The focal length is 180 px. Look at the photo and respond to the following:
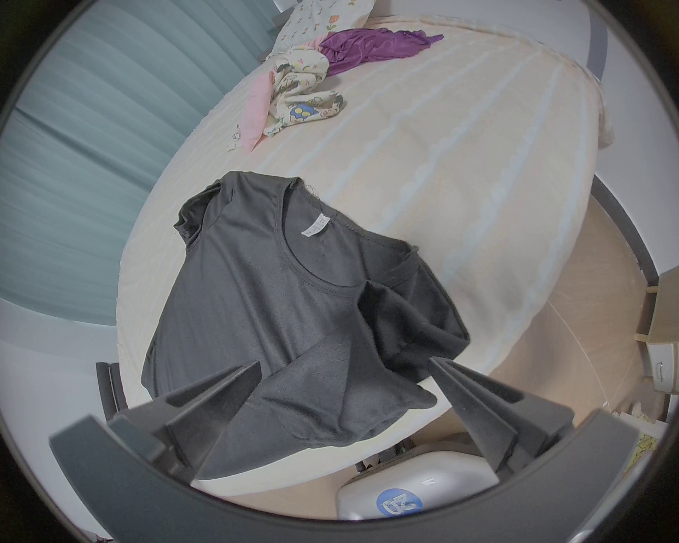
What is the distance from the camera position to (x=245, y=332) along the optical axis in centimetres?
19.6

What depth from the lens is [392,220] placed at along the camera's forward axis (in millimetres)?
168

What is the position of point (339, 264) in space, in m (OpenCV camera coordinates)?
(0.000, -0.007, 0.170)

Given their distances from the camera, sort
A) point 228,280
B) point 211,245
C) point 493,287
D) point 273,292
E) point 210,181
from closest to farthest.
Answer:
1. point 493,287
2. point 273,292
3. point 228,280
4. point 211,245
5. point 210,181

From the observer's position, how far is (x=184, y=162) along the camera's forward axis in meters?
0.522

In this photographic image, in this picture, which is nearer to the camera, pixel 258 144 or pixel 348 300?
pixel 348 300

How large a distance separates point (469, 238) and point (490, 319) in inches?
2.76

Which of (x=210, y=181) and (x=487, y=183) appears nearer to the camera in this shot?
(x=487, y=183)

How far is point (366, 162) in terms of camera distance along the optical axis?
196 millimetres

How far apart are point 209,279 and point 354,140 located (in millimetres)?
289

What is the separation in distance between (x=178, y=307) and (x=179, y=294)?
24 millimetres

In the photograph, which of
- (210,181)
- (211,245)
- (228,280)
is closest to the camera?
(228,280)

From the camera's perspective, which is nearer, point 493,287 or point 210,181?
point 493,287

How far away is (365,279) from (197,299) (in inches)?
10.52

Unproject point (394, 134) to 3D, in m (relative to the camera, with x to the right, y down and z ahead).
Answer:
(0.069, -0.172, 0.191)

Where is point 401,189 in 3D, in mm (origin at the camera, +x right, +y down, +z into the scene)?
(63, -84, 172)

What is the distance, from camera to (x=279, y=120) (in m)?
0.265

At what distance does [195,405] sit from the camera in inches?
1.67

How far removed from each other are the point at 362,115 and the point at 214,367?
41.7 cm

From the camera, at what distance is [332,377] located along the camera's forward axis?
0.144 m

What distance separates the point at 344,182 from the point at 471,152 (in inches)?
5.85

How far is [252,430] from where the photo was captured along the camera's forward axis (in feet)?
0.539

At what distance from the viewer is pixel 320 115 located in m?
0.240
